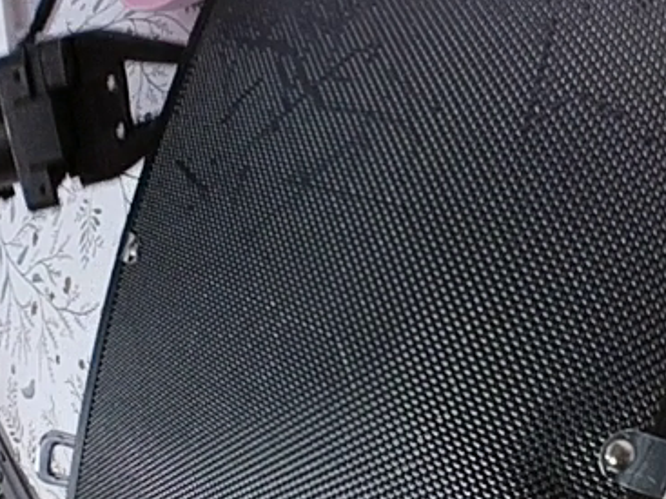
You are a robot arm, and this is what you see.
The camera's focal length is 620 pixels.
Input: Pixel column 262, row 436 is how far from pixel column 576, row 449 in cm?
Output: 8
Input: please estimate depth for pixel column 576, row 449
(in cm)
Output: 11
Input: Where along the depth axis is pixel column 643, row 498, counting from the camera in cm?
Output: 10
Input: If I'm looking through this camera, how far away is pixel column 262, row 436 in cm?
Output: 16
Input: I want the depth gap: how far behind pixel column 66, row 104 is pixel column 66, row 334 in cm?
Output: 15
